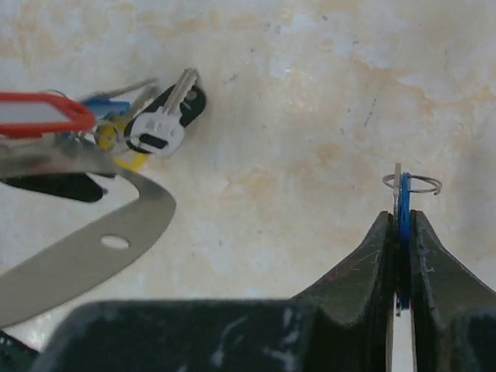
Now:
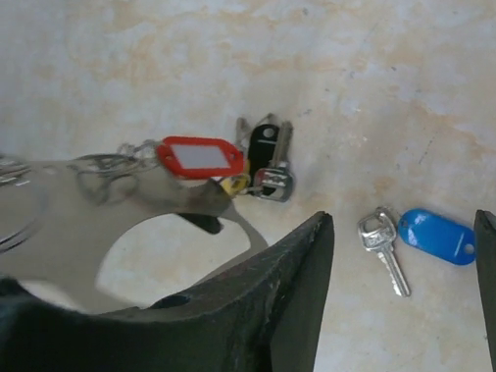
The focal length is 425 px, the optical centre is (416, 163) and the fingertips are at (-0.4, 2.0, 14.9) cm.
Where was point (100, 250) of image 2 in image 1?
out of view
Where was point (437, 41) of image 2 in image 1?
out of view
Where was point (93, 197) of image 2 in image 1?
out of view
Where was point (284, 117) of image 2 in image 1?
[208, 86]
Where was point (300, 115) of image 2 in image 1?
[226, 82]
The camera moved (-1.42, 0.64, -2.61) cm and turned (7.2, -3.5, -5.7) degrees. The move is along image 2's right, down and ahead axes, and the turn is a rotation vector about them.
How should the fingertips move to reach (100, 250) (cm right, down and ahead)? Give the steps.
Match in image 1: out of view, so can't triangulate
Depth ≈ 12.9 cm
Right of the camera = (x − centre x) × depth ÷ focal length = (100 − 416) × 12.9 ÷ 425 = -9.6 cm
Down from the camera = (y − centre y) × depth ÷ focal length = (250 − 163) × 12.9 ÷ 425 = 2.6 cm
Offset = (right, down, depth) − fingertips = (-9.6, 2.6, 12.9) − (-0.4, 2.0, 14.9) = (-9.2, 0.6, -2.0) cm
Between the fingers? no
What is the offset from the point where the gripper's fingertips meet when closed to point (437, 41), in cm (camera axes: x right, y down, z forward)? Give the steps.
Match in image 1: out of view, so can't triangulate
Depth ≈ 25.4 cm
Right of the camera = (x − centre x) × depth ÷ focal length = (437 − 416) × 25.4 ÷ 425 = 1.3 cm
Down from the camera = (y − centre y) × depth ÷ focal length = (41 − 163) × 25.4 ÷ 425 = -7.3 cm
Offset = (right, down, depth) − fingertips = (1.3, -7.3, 25.4) − (-0.4, 2.0, 14.9) = (1.7, -9.3, 10.5) cm
Between the fingers? no
